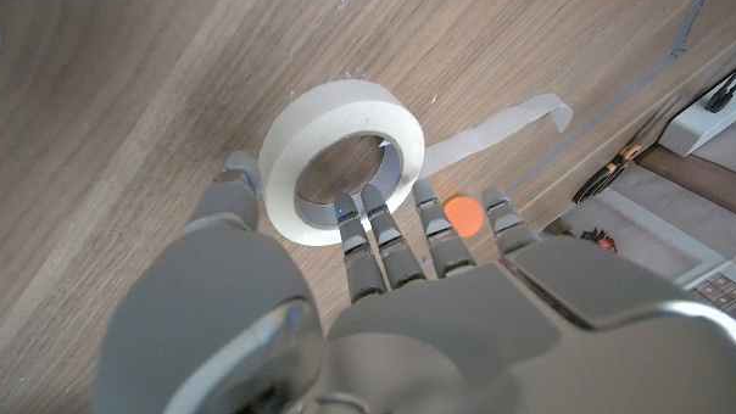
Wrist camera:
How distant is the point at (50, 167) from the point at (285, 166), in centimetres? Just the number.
10.6
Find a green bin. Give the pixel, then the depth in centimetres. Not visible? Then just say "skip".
skip
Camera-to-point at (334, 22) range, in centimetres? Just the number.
13.7
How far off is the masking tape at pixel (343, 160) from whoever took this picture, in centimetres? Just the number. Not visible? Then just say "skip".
19.8
